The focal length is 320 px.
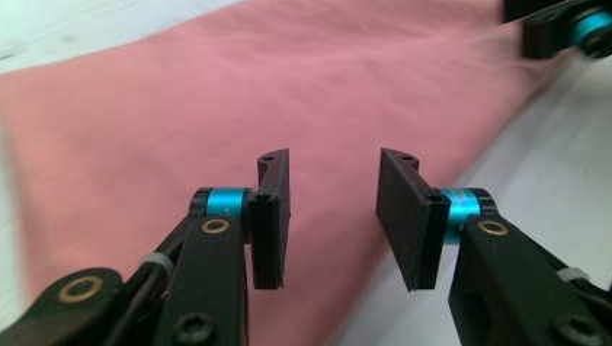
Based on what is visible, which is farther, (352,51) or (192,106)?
(352,51)

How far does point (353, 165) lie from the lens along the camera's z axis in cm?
13.7

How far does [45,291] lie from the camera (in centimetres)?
5.5

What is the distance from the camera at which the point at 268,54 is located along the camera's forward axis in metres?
0.188

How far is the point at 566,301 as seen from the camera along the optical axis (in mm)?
51

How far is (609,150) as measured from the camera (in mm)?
174

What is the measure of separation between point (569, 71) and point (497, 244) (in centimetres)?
22.0

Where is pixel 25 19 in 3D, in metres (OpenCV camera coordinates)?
(-0.170, -0.093, 0.190)

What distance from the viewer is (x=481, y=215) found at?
7.4 centimetres

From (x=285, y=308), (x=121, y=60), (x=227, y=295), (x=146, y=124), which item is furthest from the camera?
(x=121, y=60)

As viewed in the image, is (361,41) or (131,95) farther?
(361,41)

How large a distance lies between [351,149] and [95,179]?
0.371ft

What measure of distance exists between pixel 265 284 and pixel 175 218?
56 mm

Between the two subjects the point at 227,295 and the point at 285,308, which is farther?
the point at 285,308

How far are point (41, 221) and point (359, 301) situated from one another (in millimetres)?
128

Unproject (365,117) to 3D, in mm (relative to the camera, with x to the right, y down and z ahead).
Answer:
(30, -29, 161)

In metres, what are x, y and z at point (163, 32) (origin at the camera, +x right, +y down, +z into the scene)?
(-0.089, -0.088, 0.195)

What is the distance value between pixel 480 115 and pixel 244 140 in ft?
0.407

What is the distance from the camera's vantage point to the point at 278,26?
0.199 m

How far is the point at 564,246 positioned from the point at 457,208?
0.330 ft

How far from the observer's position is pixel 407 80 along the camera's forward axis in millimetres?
178

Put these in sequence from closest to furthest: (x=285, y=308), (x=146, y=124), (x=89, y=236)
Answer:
(x=285, y=308), (x=89, y=236), (x=146, y=124)

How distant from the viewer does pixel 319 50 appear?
7.57 inches
